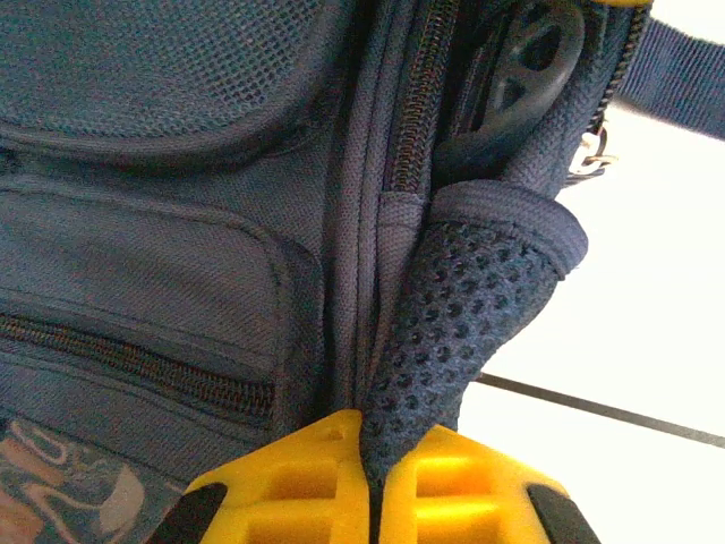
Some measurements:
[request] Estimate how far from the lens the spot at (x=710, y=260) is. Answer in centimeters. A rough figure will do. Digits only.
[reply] 13
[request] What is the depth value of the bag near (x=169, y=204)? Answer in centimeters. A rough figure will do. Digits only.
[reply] 12
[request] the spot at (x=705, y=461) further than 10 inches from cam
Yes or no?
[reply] No
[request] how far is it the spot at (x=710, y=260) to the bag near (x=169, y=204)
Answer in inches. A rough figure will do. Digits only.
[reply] 6
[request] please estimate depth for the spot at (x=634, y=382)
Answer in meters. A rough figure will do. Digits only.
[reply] 0.13
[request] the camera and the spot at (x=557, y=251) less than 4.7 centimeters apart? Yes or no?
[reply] No
